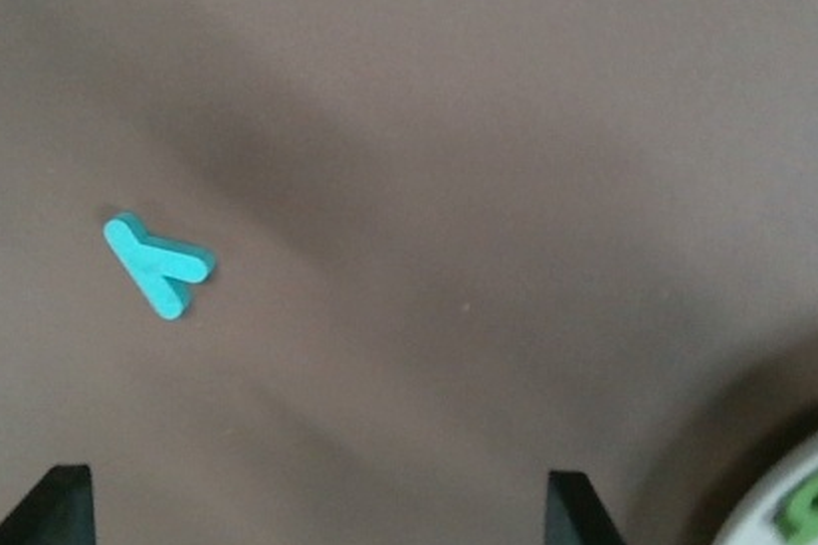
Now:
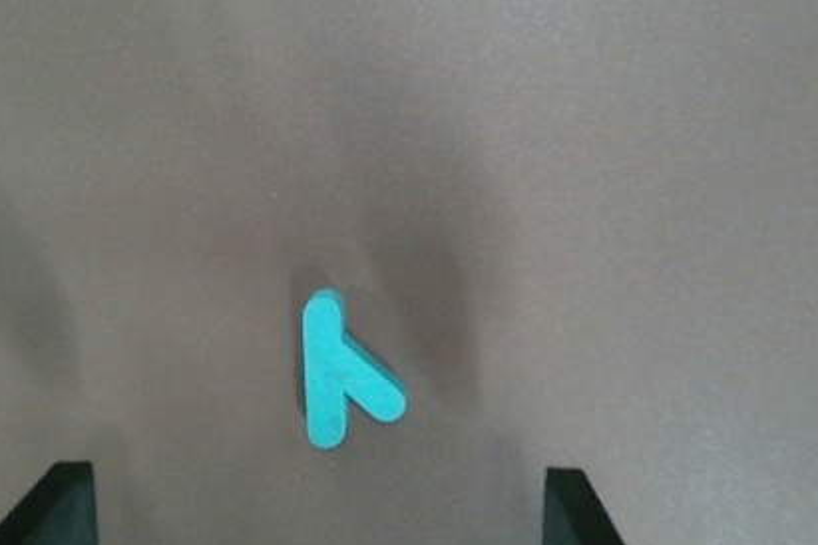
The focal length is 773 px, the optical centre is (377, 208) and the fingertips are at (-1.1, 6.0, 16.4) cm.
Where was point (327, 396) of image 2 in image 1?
[153, 283]
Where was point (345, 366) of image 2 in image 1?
[153, 258]
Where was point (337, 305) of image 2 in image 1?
[125, 222]
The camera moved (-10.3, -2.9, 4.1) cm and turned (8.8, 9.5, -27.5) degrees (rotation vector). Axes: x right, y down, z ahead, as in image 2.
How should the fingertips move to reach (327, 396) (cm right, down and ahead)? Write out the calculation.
In image 1: (153, 283)
Lens distortion: small
Corrected for the turn = (153, 283) rotated by (-8.8, -9.5, 27.5) degrees = (-34, 255)
Parallax in x = -34 - 327 = -361 px
Pixels from centre = -34 - 377 = -411 px
Depth = (focal length · move right - pixels from centre · move ahead) / parallax = (773 · (-10.3) - (-411) · 4.1) / (-361) = (-7961.9 - (-1685.1)) / (-361) = -6276.8 / (-361) = 17.4 cm
Right of the camera = (x - centre x) · depth / focal length = (327 - 377) · 17.4 / 773 = -1.1 cm
Down from the camera = (y - centre y) · depth / focal length = (396 - 208) · 17.4 / 773 = 4.2 cm
Offset = (right, down, depth) - fingertips = (-1.1, 4.2, 17.4) - (-1.1, 6.0, 16.4) = (0.0, -1.8, 1.0) cm
Between the fingers? maybe
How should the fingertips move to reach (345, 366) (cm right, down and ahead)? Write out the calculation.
In image 1: (153, 258)
Lens distortion: small
Corrected for the turn = (153, 258) rotated by (-8.8, -9.5, 27.5) degrees = (-20, 231)
Parallax in x = -20 - 345 = -365 px
Pixels from centre = -20 - 377 = -397 px
Depth = (focal length · move right - pixels from centre · move ahead) / parallax = (773 · (-10.3) - (-397) · 4.1) / (-365) = (-7961.9 - (-1627.7)) / (-365) = -6334.2 / (-365) = 17.4 cm
Right of the camera = (x - centre x) · depth / focal length = (345 - 377) · 17.4 / 773 = -0.7 cm
Down from the camera = (y - centre y) · depth / focal length = (366 - 208) · 17.4 / 773 = 3.6 cm
Offset = (right, down, depth) - fingertips = (-0.7, 3.6, 17.4) - (-1.1, 6.0, 16.4) = (0.4, -2.4, 1.0) cm
Between the fingers? no
